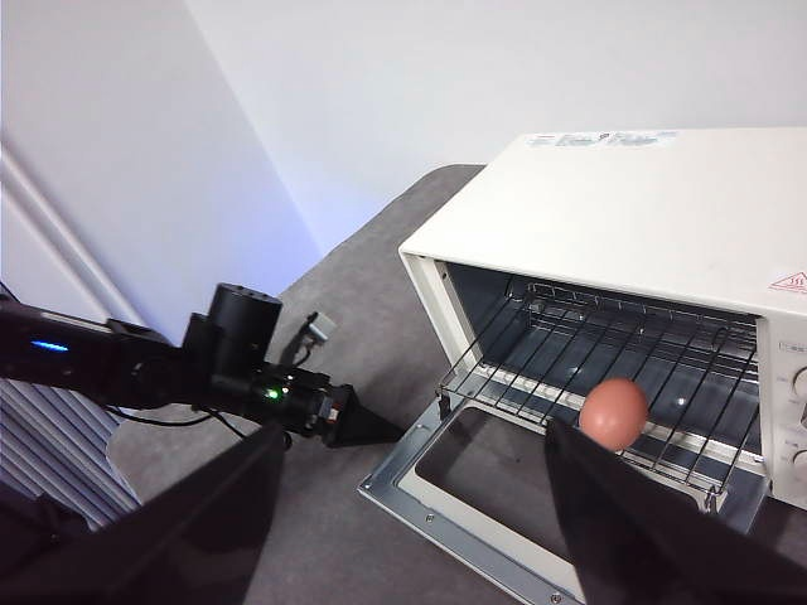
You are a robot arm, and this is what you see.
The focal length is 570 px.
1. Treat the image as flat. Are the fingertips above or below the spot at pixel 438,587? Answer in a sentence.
In the image, the fingertips are above the spot at pixel 438,587.
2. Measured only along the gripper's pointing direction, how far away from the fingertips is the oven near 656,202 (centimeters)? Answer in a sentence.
Ignoring sideways offset, the oven near 656,202 is ahead of the fingertips along the approach axis by 30.5 cm.
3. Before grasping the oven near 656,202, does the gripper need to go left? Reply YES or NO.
NO
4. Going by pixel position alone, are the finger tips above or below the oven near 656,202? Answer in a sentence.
In the shot, the finger tips are below the oven near 656,202.
